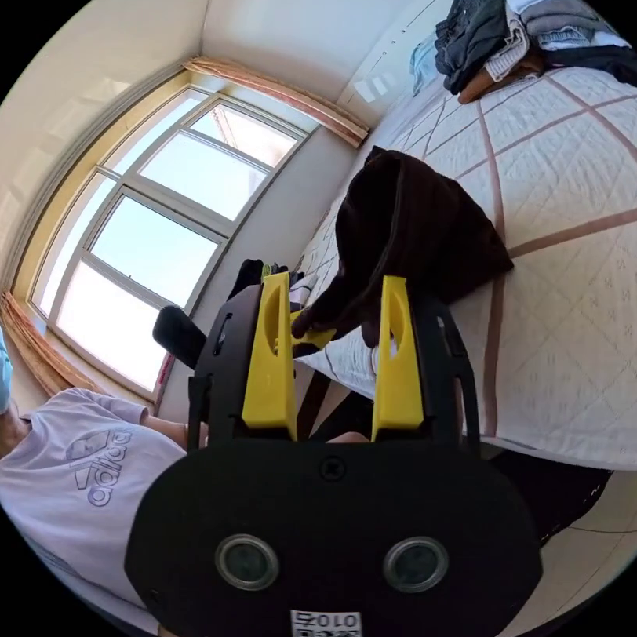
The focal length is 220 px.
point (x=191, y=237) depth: 1.35 metres.
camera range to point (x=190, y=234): 1.34 metres.
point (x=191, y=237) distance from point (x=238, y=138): 1.02 metres.
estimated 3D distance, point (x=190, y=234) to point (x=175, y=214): 0.19 metres.
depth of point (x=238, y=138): 1.47 metres.
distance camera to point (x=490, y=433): 0.12 metres.
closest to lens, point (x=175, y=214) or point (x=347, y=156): Point (x=175, y=214).
